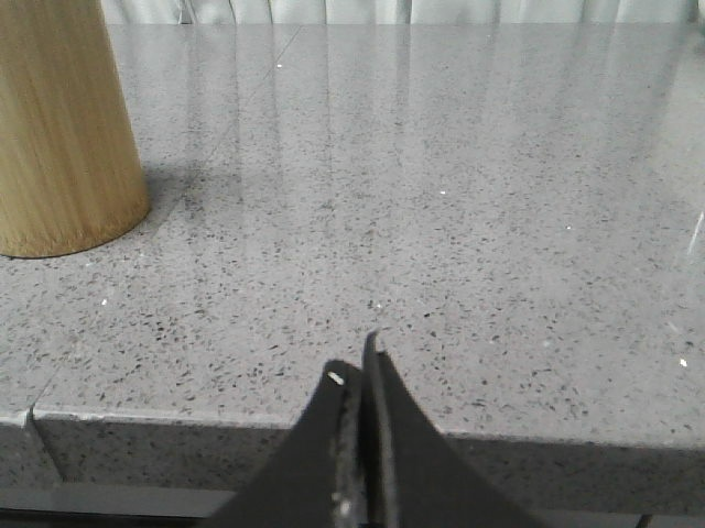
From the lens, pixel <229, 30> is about 68.0 centimeters away.
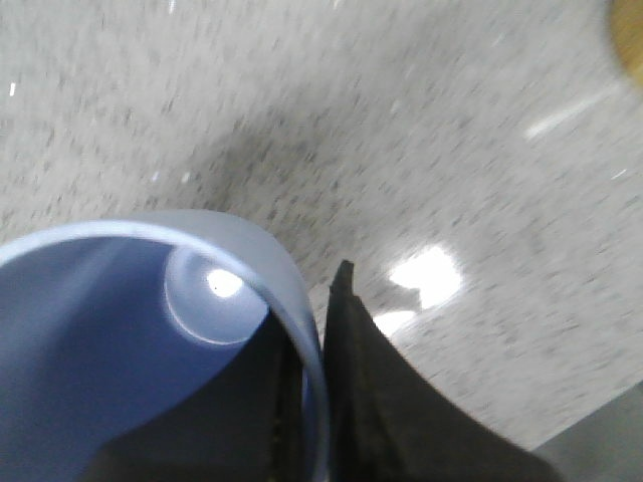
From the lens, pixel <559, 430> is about 23.5 centimeters away.
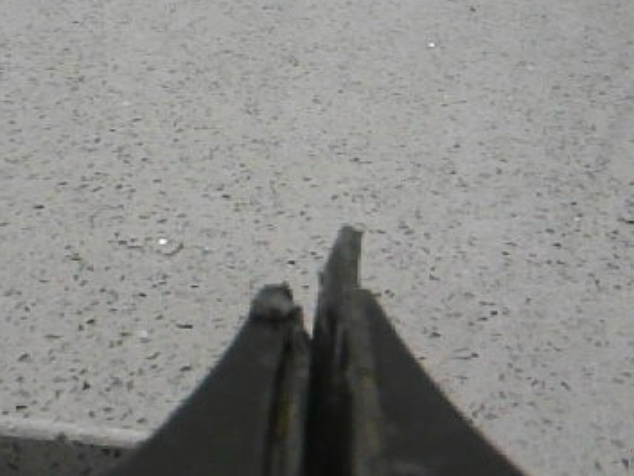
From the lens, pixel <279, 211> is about 26.9 centimeters away.
